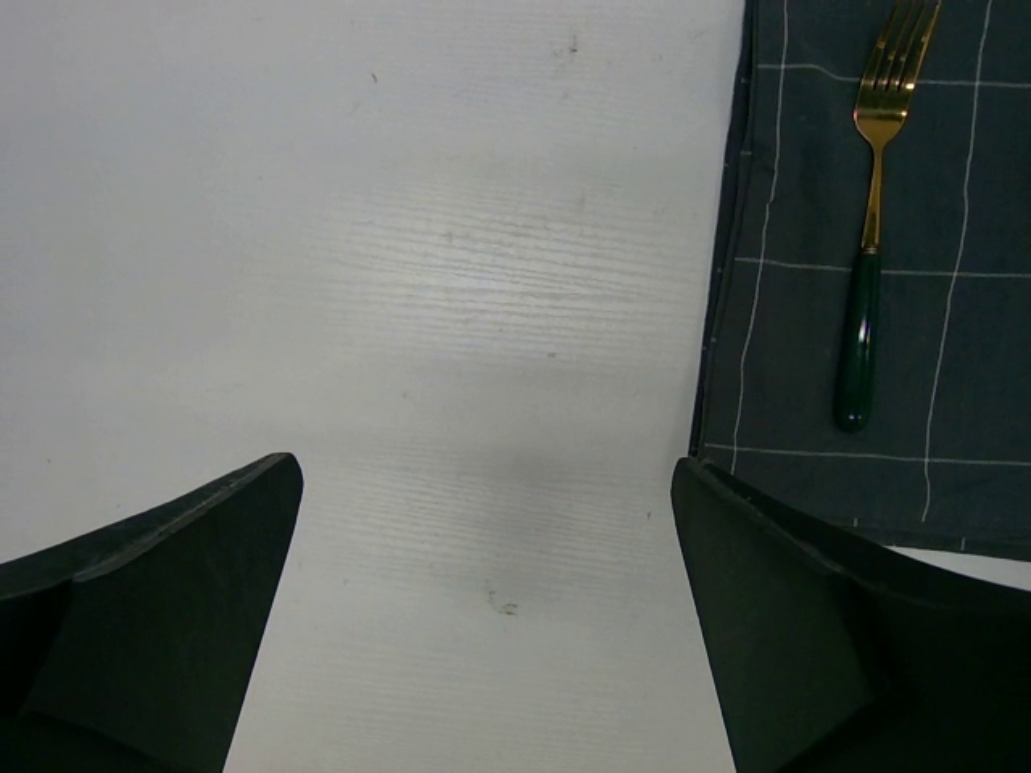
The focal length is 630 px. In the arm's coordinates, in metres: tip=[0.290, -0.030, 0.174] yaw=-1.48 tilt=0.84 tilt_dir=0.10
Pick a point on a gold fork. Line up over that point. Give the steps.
Gold fork: pixel (893, 68)
Spot straight below the gripper: (501, 416)
Gap right in the image ≈ 0.178 m
Gap up in the image ≈ 0.161 m
Image right, in the arm's axes = (cos(yaw), sin(yaw)) = (cos(-1.48), sin(-1.48)) = (0.091, -0.996)
Image up, in the arm's axes = (-sin(yaw), cos(yaw)) = (0.996, 0.091)
Move = gap right × image right + gap up × image up = 0.178 × (0.091, -0.996) + 0.161 × (0.996, 0.091) = (0.177, -0.163) m
New position = tip + move = (0.290, -0.030) + (0.177, -0.163) = (0.467, -0.193) m
Length of the move = √(0.177² + (-0.163)²) = 0.241 m
Lined up already (within 0.02 m)? 0.241 ≥ 0.02, so no
